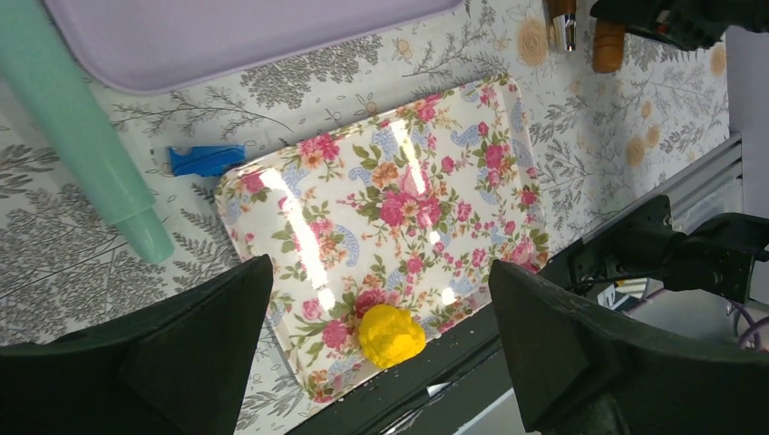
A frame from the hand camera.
**Question:** In the direction the gripper is pointing, how far off is the pale green rolling pin?
1. 14.4 centimetres
2. 6.7 centimetres
3. 21.1 centimetres
4. 9.8 centimetres
**Answer:** 4

**Question:** Compute the depth of the small blue clip in camera coordinates.
1. 48.7 centimetres
2. 25.5 centimetres
**Answer:** 2

**Question:** How far do I shift left or right to line up with the pale green rolling pin?
1. left: 17.3 centimetres
2. right: 17.3 centimetres
**Answer:** 1

**Question:** The small blue clip sideways from the fingers: how far?
1. left: 11.6 centimetres
2. right: 11.6 centimetres
**Answer:** 1

